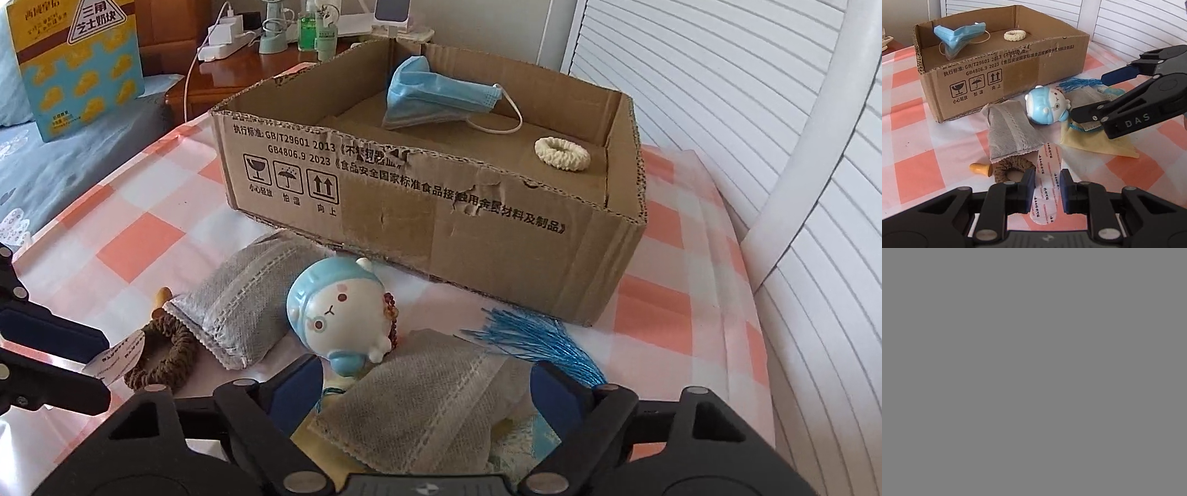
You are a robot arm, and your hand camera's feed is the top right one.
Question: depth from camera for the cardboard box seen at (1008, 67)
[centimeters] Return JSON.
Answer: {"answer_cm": 25.8}

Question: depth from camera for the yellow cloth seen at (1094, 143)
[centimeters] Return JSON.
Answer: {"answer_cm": 24.0}

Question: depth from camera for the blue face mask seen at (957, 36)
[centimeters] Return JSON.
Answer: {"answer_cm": 31.8}

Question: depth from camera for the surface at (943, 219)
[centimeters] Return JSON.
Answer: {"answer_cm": 6.6}

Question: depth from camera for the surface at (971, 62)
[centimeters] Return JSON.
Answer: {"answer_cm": 22.2}

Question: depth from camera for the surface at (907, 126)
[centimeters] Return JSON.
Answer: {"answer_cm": 24.7}

